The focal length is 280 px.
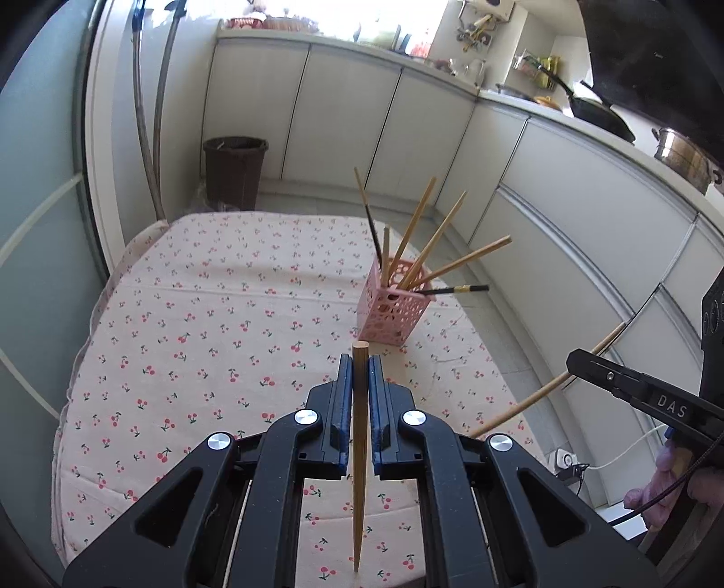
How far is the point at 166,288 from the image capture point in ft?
1.137

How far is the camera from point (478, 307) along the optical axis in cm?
98.0

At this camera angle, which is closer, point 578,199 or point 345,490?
point 345,490

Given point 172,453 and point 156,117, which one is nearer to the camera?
point 172,453

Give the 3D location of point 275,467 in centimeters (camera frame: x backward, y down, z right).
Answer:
(-5.6, 4.2, -2.1)

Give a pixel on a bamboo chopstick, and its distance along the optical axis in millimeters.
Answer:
(359, 452), 111 millimeters

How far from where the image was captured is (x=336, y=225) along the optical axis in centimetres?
58.8

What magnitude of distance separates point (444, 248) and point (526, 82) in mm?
1223

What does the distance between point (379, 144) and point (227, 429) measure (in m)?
1.229

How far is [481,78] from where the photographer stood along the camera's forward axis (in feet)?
3.993

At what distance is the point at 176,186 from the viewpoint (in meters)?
0.785

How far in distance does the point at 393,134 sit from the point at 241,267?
1022 millimetres

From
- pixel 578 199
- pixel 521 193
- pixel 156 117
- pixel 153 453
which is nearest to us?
pixel 153 453

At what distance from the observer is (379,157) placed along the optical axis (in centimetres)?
117.6

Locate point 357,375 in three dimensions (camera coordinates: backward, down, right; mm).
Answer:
(-112, 33, -2)

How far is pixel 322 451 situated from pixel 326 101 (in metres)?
1.229

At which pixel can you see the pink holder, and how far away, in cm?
[391, 311], 34.5 cm

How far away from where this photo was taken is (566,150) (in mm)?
618

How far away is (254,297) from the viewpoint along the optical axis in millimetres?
387
